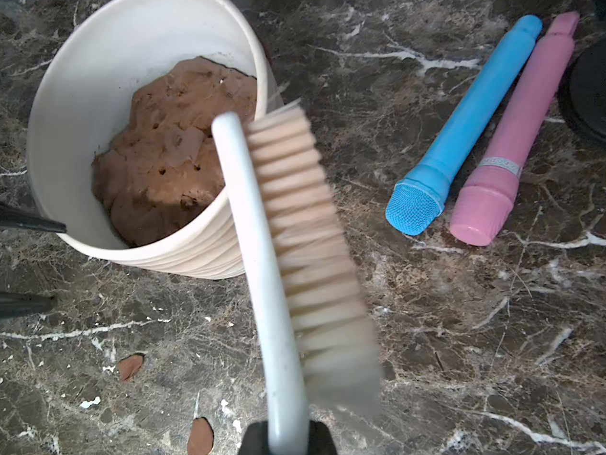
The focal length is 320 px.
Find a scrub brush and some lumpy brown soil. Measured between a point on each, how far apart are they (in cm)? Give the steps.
Scrub brush: pixel (317, 339), depth ≈ 8.4 cm
Lumpy brown soil: pixel (158, 177), depth ≈ 28.8 cm
Gap in the image plane ≈ 14.6 cm
Depth gap = 28.8 − 8.4 = 20.4 cm
Straight-line distance = √(gap in the image plane² + depth gap²) = √(14.6² + 20.4²) = 25.1 cm
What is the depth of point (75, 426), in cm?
39.7
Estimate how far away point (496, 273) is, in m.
0.312
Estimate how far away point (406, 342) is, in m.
0.321
